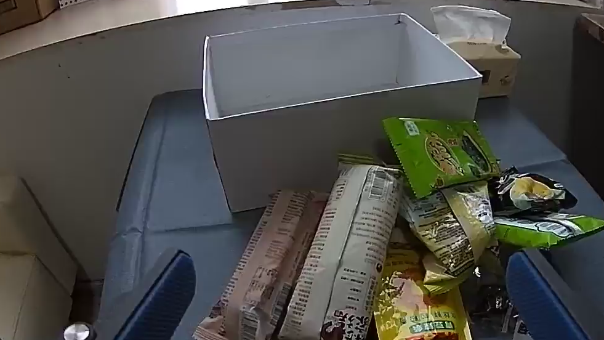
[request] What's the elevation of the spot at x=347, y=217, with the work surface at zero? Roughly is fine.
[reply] Approx. 66 mm.
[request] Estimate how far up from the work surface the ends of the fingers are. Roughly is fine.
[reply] Approx. 194 mm.
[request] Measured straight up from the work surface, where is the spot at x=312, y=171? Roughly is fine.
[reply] Approx. 38 mm.
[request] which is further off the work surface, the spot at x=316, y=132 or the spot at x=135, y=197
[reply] The spot at x=316, y=132.
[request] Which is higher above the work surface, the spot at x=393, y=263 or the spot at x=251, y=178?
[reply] The spot at x=251, y=178.
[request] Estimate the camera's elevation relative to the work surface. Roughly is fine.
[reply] Approx. 302 mm.
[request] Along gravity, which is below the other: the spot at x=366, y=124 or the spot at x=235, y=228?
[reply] The spot at x=235, y=228.
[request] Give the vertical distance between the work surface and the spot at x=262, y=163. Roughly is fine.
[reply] Approx. 62 mm.
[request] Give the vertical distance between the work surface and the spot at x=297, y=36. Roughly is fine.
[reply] Approx. 102 mm.
